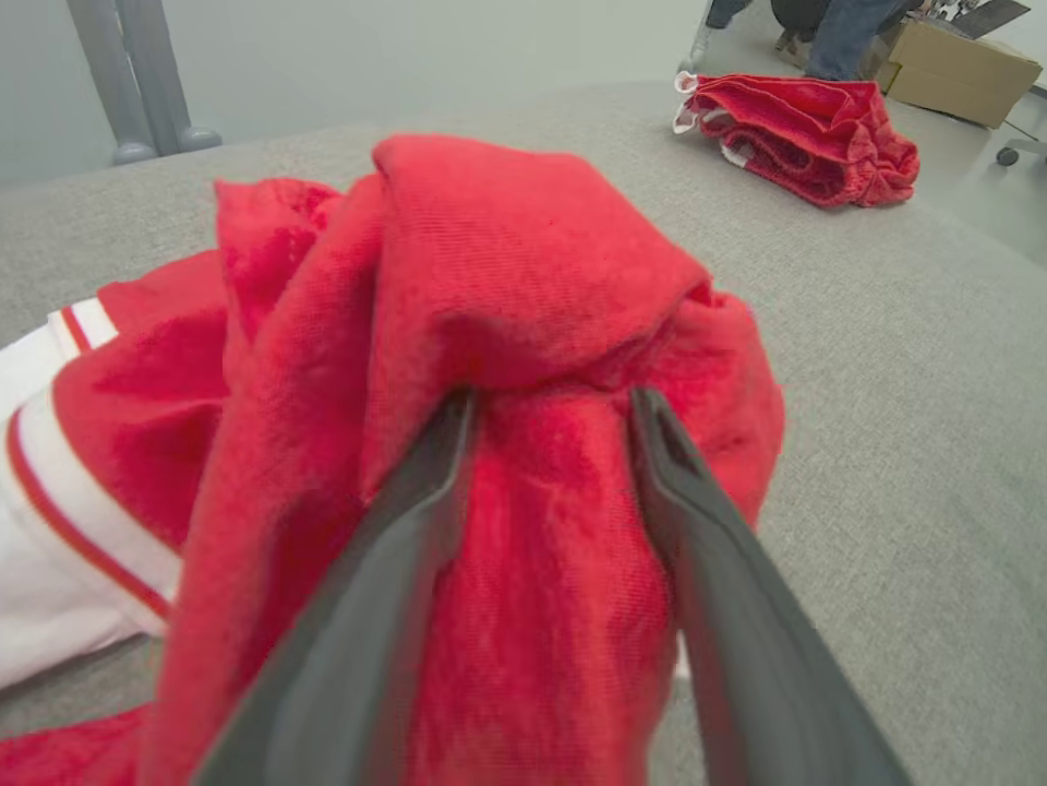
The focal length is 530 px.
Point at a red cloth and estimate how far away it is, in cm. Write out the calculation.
Position in the image: (801, 129)
Edge pixels: (793, 192), (800, 78)
Size in the image = √((800 - 793)² + (192 - 78)²) = 114 px
Real size ≈ 7.4 cm
Distance from the camera = focal length · real size / size in the image = 530 · 7.4 / 114 = 34.4 cm
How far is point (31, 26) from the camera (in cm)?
40.7
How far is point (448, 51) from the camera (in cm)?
71.1
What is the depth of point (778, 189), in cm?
38.4
